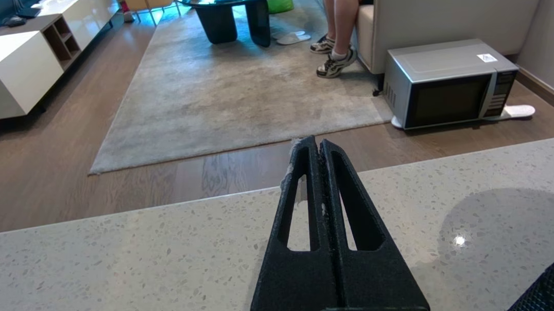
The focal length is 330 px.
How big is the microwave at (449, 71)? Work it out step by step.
Physical size: about 42.0 cm
Edges: (446, 42), (456, 122)
Size in pixels = sqrt((456 - 446)^2 + (122 - 42)^2) = 81 px
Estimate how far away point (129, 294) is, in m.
0.218
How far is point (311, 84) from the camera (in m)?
2.115
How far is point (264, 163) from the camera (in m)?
1.607
